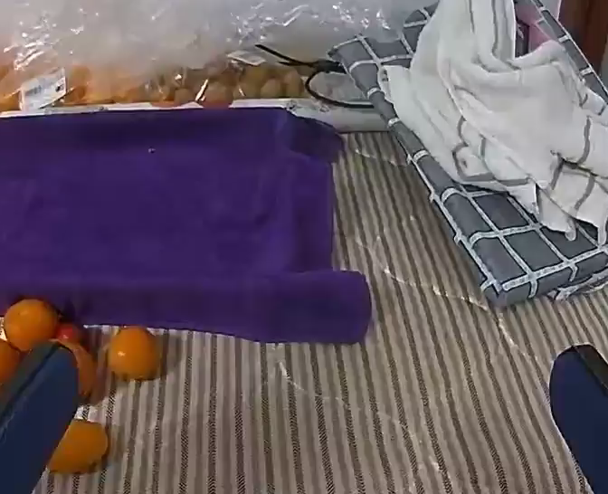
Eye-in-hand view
What's the as-the-crow-flies distance from the point at x=210, y=105 to the point at x=345, y=46, in cm? -> I get 14.4 cm.
I'm wondering how far the point at x=332, y=36 is from the point at x=395, y=217. In cm, please. -> Best guess: 21.6 cm.
Farther one, the point at x=150, y=223 or the point at x=345, y=46? -> The point at x=345, y=46, by depth.
Tell me the distance from the camera to the point at x=210, y=105. In cm, please. -> Around 50.0 cm.
Could you figure out which of the point at x=395, y=217 and the point at x=456, y=409 is farther away? -> The point at x=395, y=217 is deeper.
What's the as-the-crow-flies distance from the point at x=456, y=409 to the point at x=150, y=223, in cm? -> About 26.4 cm.
The point at x=332, y=36 or the point at x=27, y=265: which one is nearer the camera? -> The point at x=27, y=265, it seems.
